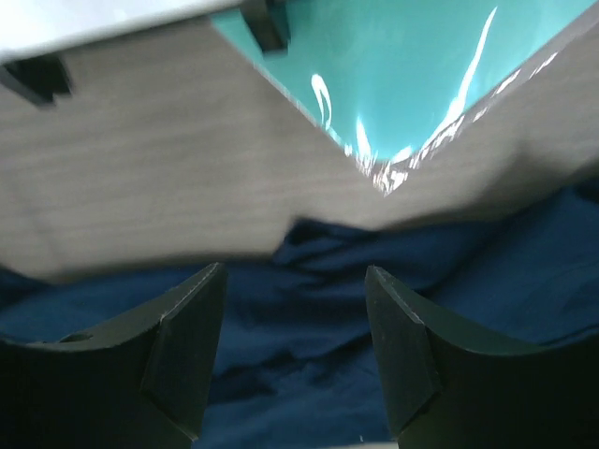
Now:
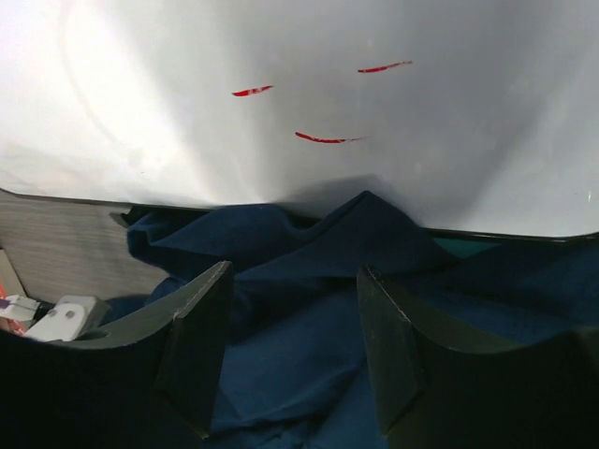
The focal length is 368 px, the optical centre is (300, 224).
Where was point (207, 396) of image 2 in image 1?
on the gripper
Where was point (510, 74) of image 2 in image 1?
out of view
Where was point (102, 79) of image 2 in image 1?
out of view
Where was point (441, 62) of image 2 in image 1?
out of view
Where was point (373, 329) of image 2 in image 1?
on the gripper
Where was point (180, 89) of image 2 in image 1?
out of view
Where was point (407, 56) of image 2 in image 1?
out of view
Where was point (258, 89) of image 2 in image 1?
out of view
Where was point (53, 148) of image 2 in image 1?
out of view
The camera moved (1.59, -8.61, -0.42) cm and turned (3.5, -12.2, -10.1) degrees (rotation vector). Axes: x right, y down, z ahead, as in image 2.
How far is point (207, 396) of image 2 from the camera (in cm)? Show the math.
Match in image 1: it moves with the camera, so can't triangulate
Depth ≈ 11.0 cm
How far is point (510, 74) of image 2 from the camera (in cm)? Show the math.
Match in image 1: out of view, so can't triangulate
Depth ≈ 7.8 cm
